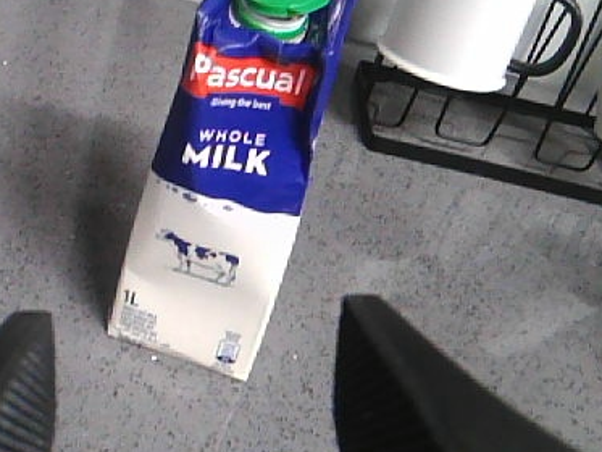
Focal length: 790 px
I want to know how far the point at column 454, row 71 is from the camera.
Estimated at 557 millimetres.

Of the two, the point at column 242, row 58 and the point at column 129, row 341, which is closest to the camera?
The point at column 242, row 58, I think.

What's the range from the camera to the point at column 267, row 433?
I'd say 384 millimetres.

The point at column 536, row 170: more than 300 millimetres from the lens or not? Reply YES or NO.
YES.

